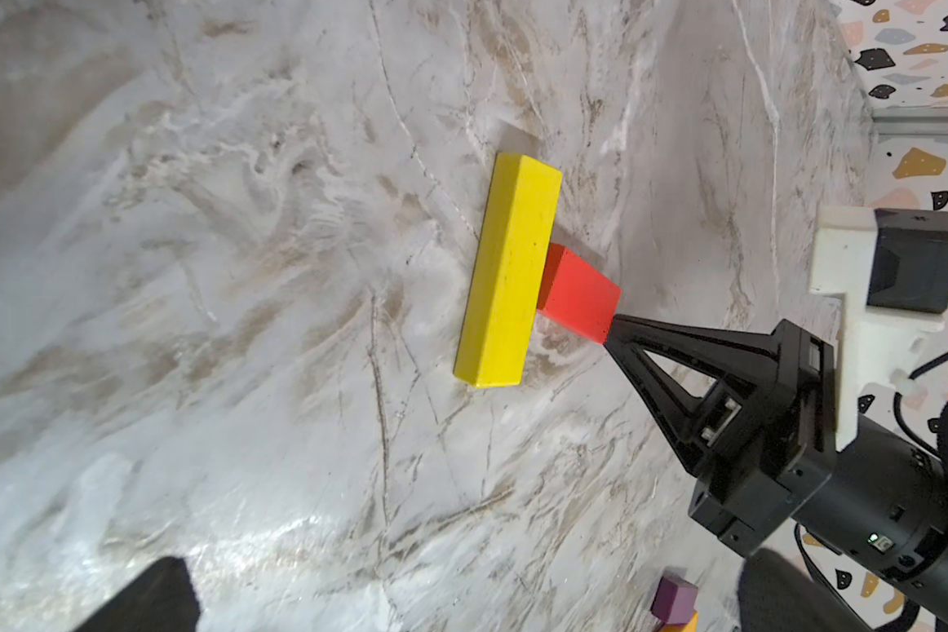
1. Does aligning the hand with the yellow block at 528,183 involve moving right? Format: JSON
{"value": true}
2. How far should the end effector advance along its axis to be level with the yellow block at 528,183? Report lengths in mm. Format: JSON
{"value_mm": 149}
